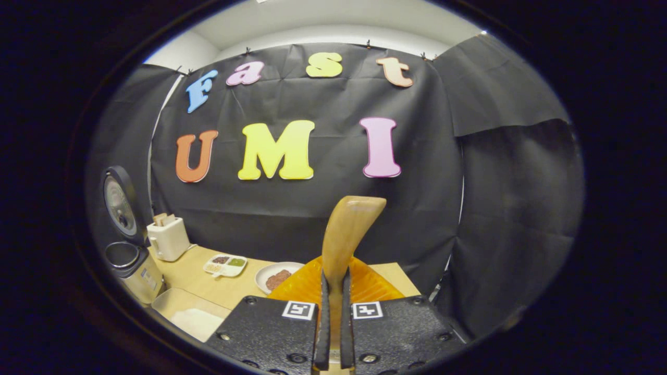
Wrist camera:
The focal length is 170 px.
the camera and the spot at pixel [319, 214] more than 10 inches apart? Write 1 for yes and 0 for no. 1
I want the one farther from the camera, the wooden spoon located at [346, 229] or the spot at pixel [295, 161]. spot at pixel [295, 161]
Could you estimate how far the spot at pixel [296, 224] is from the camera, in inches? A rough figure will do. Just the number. 27
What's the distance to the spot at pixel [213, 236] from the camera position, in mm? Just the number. 668
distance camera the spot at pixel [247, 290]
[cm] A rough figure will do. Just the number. 37
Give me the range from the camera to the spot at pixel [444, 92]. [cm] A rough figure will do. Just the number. 63
